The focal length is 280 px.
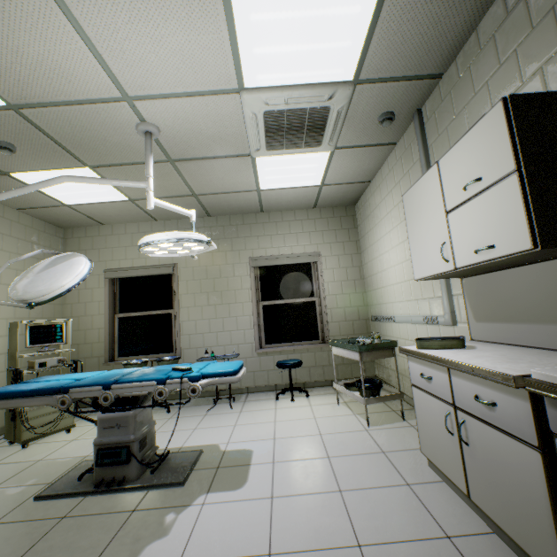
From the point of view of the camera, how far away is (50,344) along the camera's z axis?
12.6ft

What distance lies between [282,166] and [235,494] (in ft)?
11.7

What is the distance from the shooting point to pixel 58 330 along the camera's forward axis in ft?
13.0

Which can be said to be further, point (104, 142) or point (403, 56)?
point (104, 142)

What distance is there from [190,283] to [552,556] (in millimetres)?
5082

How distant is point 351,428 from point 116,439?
232 cm

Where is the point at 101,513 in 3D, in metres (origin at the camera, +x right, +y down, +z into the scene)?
(-1.28, 1.70, 2.07)

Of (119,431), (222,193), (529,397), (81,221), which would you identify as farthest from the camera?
(81,221)

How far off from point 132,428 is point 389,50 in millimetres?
3754

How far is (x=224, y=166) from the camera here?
3694 millimetres

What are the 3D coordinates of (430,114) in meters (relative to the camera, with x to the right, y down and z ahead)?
(1.49, -1.60, 2.75)

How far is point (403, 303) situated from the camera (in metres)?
3.71

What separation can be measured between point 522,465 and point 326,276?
411 centimetres

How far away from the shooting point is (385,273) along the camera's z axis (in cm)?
423

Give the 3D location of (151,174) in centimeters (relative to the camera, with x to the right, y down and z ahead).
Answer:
(-125, -103, 282)

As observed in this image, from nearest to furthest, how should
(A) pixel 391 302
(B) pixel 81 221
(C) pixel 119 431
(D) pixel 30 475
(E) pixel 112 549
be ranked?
(E) pixel 112 549
(C) pixel 119 431
(D) pixel 30 475
(A) pixel 391 302
(B) pixel 81 221

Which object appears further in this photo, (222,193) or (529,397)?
(222,193)

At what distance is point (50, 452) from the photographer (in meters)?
3.21

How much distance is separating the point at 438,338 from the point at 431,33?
7.62ft

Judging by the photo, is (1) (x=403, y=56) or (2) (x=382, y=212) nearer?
(1) (x=403, y=56)

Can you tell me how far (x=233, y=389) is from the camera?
5027mm

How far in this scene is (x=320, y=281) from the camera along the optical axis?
527 centimetres

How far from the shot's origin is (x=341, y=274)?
5310 millimetres
